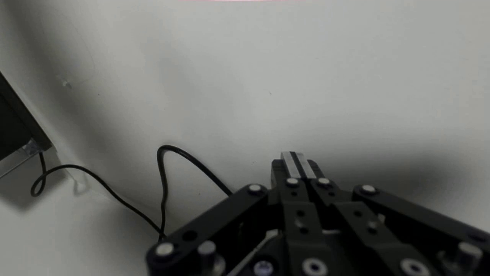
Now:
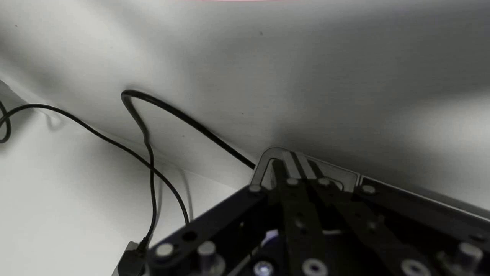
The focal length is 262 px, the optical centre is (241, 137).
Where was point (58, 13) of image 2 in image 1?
[134, 85]
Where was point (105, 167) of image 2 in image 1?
[115, 233]
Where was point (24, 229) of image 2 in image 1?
out of view
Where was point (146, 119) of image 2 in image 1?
[170, 177]
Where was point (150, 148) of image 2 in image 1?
[164, 211]
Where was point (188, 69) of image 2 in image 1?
[216, 123]
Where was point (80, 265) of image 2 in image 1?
out of view
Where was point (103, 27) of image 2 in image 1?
[162, 94]
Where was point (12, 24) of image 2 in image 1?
[95, 94]
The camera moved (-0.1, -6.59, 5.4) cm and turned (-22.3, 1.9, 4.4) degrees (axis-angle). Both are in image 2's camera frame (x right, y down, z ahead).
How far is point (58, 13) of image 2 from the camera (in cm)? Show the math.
In image 1: (134, 85)
Lens distortion: small
Without the rotation = (134, 85) rotated by (22.3, -1.9, -4.4) degrees = (96, -27)
Parallax in y = -27 − 13 = -40 px
Pixels from centre = -27 − 137 = -164 px
Depth = (focal length × move down − pixels from centre × move ahead) / parallax = (262 × (-6.59) − (-164) × 5.4) / (-40) = (-1726.58 − (-885.6)) / (-40) = -840.98 / (-40) = 21.0 cm
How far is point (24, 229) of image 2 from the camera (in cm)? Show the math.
In image 1: out of view, so can't triangulate
Estimated depth ≈ 52.1 cm
